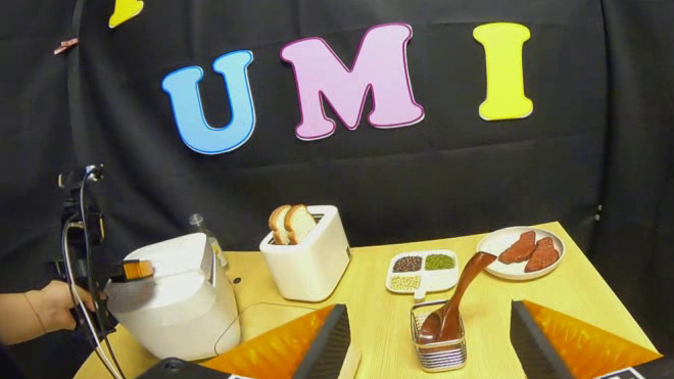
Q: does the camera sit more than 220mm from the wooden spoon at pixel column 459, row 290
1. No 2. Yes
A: 2
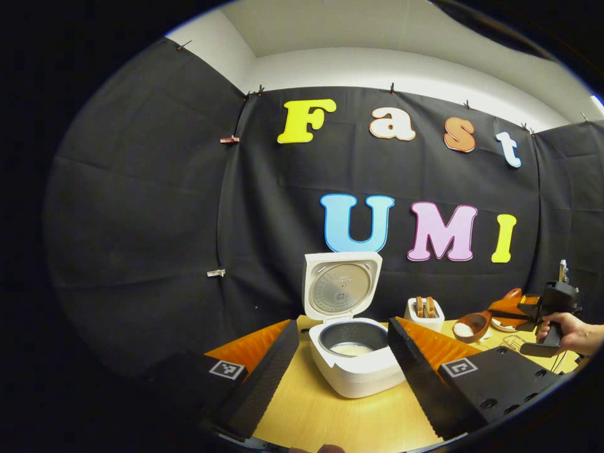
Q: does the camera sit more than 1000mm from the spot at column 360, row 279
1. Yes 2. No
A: 2
